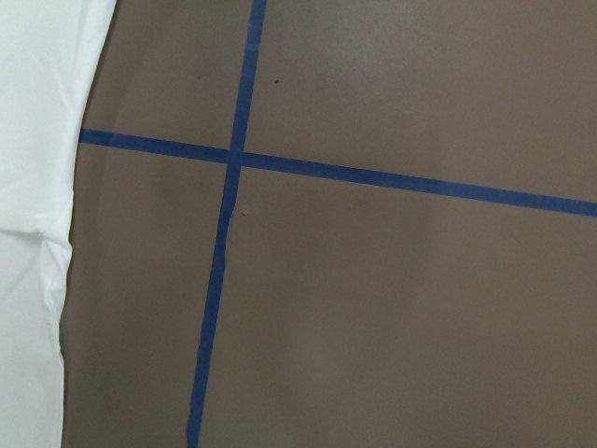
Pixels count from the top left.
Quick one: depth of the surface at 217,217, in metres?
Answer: 0.302 m
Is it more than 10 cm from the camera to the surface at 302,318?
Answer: yes
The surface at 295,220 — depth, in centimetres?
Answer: 30.3 cm
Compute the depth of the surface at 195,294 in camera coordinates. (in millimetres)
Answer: 302 mm
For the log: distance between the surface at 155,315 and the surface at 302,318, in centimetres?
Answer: 10.3 cm
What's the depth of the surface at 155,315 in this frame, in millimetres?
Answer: 301 mm
